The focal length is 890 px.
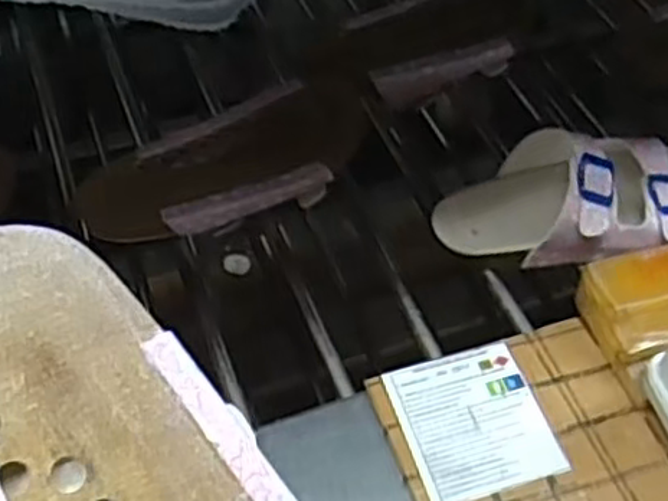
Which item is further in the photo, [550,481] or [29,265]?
[550,481]

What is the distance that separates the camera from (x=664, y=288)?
0.499 meters

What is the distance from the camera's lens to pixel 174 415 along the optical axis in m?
0.263

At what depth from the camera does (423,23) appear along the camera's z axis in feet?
2.442

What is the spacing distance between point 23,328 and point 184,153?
411 millimetres

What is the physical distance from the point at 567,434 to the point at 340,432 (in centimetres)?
12.2

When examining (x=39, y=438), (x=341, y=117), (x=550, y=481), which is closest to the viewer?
(x=39, y=438)

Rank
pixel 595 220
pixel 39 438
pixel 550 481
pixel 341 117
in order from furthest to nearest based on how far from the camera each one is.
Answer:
1. pixel 341 117
2. pixel 595 220
3. pixel 550 481
4. pixel 39 438

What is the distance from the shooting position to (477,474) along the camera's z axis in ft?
1.512

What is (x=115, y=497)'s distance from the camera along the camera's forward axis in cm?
25.1

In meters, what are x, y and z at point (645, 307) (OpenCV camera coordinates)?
(0.173, 0.032, 0.491)

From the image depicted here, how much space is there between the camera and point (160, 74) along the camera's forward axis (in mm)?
1200

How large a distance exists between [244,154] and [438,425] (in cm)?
26.3

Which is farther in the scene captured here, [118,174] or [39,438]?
[118,174]

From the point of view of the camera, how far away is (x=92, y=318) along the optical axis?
0.262 m

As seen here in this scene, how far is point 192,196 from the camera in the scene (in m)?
0.628

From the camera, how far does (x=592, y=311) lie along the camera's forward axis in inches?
20.17

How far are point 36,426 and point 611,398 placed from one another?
34.1 centimetres

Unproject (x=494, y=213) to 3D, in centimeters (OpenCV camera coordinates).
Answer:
(11.4, -2.6, 63.0)

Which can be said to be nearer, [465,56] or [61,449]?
[61,449]

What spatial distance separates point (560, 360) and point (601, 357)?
0.076ft

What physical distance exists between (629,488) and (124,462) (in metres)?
0.299

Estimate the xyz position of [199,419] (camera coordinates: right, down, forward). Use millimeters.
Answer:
(-39, 50, 264)
